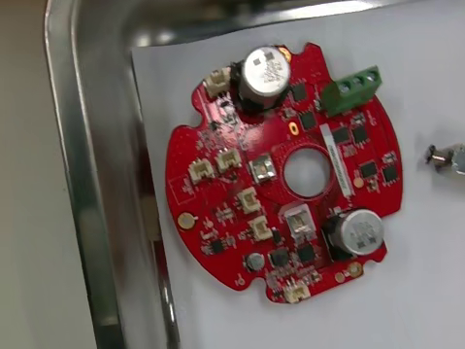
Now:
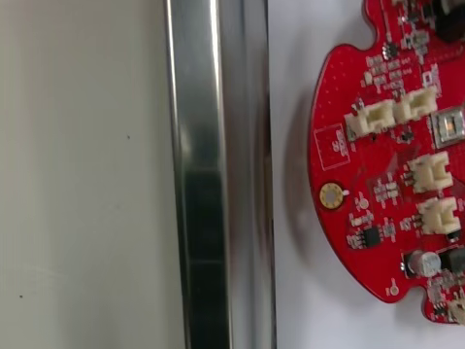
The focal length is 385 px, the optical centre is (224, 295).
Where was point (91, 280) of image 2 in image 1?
[45, 290]
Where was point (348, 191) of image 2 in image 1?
[197, 217]
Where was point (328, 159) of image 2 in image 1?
[181, 198]
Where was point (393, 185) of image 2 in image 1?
[229, 210]
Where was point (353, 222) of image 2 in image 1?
[204, 236]
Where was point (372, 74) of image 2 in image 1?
[202, 141]
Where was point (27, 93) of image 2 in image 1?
out of view
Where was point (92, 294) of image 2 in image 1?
[46, 300]
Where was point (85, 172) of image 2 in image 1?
[35, 216]
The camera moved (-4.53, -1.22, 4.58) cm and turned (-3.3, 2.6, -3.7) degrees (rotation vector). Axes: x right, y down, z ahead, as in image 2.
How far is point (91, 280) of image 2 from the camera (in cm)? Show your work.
Match in image 1: (45, 290)
Lens distortion: small
Corrected for the turn = (45, 290) rotated by (3.3, -2.6, 3.7) degrees = (24, 255)
Disparity in x = 24 − 91 = -67 px
Pixels from centre = 24 − 224 = -200 px
Depth = (focal length × move right − pixels from centre × move ahead) / disparity = (385 × (-4.53) − (-200) × 4.58) / (-67) = (-1744.05 − (-916)) / (-67) = -828.05 / (-67) = 12.4 cm
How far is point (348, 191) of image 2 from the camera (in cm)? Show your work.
Match in image 1: (197, 217)
Lens distortion: small
Corrected for the turn = (197, 217) rotated by (3.3, -2.6, 3.7) degrees = (185, 191)
Disparity in x = 185 − 348 = -163 px
Pixels from centre = 185 − 224 = -39 px
Depth = (focal length × move right − pixels from centre × move ahead) / disparity = (385 × (-4.53) − (-39) × 4.58) / (-163) = (-1744.05 − (-178.62)) / (-163) = -1565.43 / (-163) = 9.6 cm
